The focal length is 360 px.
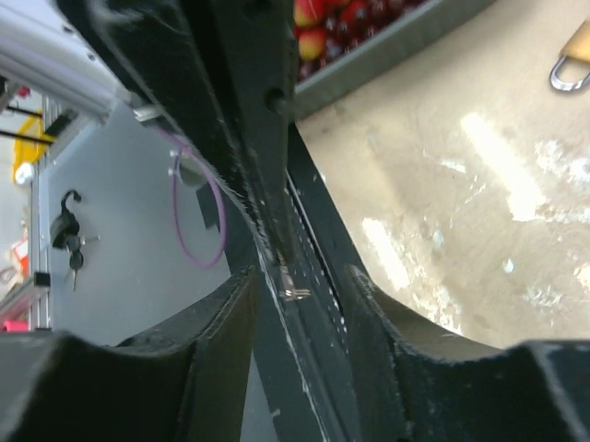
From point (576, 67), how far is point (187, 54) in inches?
13.14

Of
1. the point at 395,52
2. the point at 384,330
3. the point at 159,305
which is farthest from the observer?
the point at 159,305

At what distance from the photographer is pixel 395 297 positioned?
332mm

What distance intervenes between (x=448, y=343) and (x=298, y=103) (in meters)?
0.364

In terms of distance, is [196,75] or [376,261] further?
[376,261]

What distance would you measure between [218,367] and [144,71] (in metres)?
0.085

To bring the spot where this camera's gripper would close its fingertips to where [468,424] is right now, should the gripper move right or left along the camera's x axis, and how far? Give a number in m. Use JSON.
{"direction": "right", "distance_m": 0.020}

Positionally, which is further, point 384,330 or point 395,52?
point 395,52

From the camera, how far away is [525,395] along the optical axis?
31mm

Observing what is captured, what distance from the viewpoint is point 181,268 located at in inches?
19.09

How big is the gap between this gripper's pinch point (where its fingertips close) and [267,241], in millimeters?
22

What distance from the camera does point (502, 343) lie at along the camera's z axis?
27.9cm

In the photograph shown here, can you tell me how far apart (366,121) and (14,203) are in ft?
10.048

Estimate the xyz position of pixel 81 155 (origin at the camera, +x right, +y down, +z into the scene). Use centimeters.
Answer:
(-44.6, -14.4, 72.5)

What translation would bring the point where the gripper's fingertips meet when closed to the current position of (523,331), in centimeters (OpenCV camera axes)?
(17.0, 6.3, 12.4)

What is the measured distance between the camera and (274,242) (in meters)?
0.163

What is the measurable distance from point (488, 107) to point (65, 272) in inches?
27.52

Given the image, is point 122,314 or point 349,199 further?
point 122,314

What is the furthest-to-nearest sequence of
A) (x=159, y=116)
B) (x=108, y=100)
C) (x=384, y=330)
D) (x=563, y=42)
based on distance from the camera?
(x=108, y=100) > (x=563, y=42) > (x=159, y=116) > (x=384, y=330)

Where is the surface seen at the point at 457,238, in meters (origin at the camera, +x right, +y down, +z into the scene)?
(0.136, 0.011, 0.315)

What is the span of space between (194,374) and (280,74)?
97mm

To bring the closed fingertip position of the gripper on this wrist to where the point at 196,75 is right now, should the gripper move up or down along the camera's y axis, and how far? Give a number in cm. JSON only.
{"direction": "up", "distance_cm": 6.5}

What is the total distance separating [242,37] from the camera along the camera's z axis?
0.350 feet

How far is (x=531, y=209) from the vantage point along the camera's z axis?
291 mm

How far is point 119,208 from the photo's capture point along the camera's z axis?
60.0 cm

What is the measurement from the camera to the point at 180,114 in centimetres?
11.9

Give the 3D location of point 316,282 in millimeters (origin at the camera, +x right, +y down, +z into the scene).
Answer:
(15, 57, 375)
